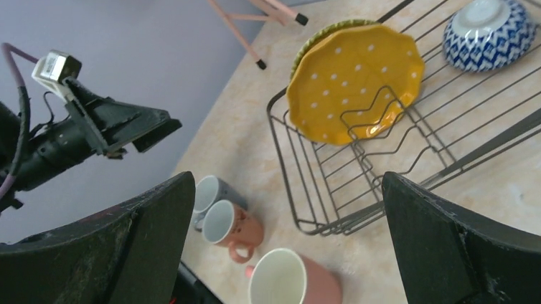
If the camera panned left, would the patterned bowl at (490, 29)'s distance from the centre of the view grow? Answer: yes
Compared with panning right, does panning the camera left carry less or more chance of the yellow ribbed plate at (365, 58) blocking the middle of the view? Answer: less
